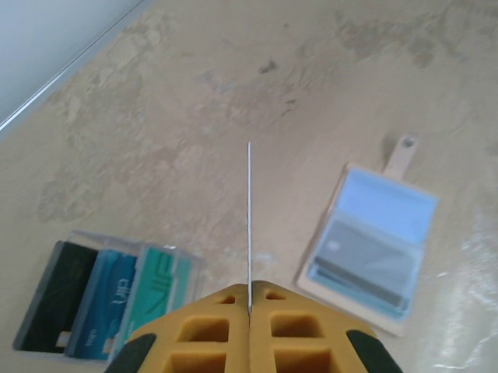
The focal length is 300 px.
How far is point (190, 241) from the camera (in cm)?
33.3
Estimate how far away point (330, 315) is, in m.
0.069
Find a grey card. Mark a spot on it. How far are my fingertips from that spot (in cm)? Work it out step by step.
Where the fingertips would meet: pixel (248, 295), depth ≈ 9.4 cm
Grey card: pixel (366, 256), depth ≈ 30.6 cm
Forward = object depth - fingertip depth = 30.6 - 9.4 = 21.2 cm
Right of the fingertips ≈ 12.1 cm
Down from the fingertips ≈ 3.9 cm
Distance = √(forward² + right² + down²) = √(21.2² + 12.1² + 3.9²) = 24.7 cm
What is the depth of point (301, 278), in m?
0.304
